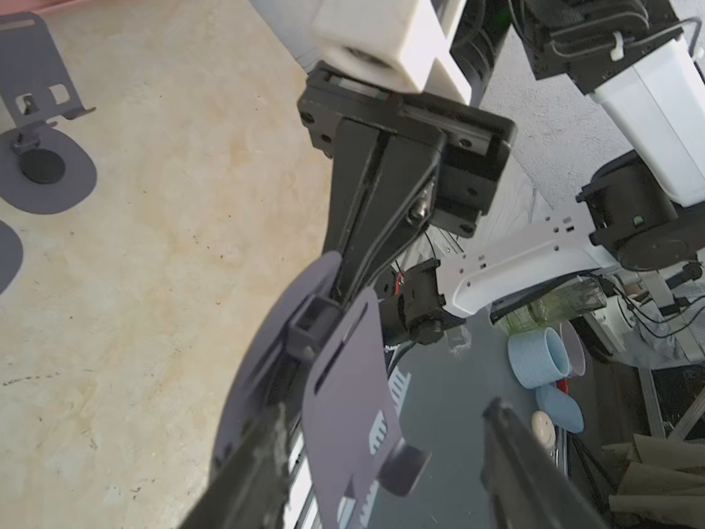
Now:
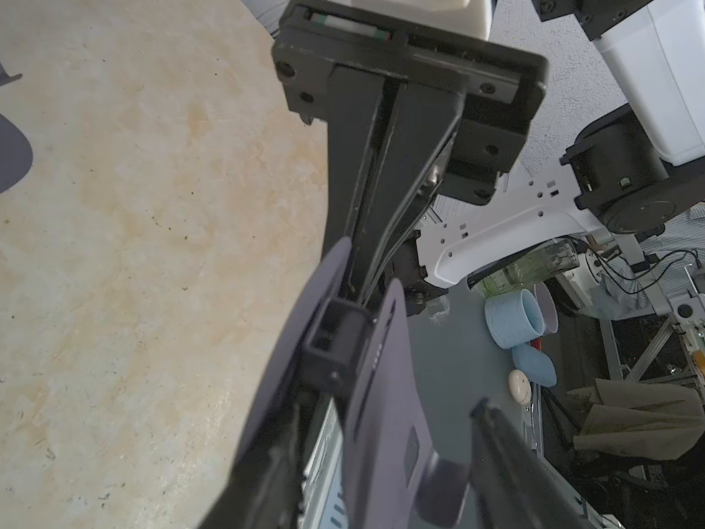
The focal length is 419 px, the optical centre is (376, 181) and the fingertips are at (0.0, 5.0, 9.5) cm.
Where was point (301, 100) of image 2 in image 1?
[322, 140]
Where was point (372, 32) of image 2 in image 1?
[375, 94]
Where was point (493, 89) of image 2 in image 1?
[470, 143]
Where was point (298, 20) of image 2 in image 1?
[318, 81]
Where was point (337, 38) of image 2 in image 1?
[347, 97]
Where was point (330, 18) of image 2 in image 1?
[344, 80]
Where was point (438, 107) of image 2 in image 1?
[419, 156]
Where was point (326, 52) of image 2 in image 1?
[337, 107]
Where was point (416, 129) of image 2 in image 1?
[400, 172]
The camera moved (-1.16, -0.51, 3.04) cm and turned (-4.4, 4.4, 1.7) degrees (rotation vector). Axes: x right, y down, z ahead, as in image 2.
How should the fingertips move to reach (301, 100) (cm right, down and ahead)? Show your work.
In image 1: (322, 140)
Lens distortion: small, but non-square pixels can throw off triangulation
Depth ≈ 15.7 cm
Right of the camera ≈ -2.8 cm
Down from the camera ≈ -2.8 cm
From the fingertips = (right, down, depth) - fingertips = (-2.8, -2.8, 15.7) - (0.0, 5.0, 9.5) = (-2.8, -7.8, 6.2) cm
Between the fingers? no
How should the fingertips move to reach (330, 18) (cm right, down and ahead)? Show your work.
In image 1: (344, 80)
Lens distortion: small, but non-square pixels can throw off triangulation
Depth ≈ 14.9 cm
Right of the camera ≈ -1.7 cm
Down from the camera ≈ -5.5 cm
From the fingertips = (right, down, depth) - fingertips = (-1.7, -5.5, 14.9) - (0.0, 5.0, 9.5) = (-1.7, -10.5, 5.4) cm
Between the fingers? no
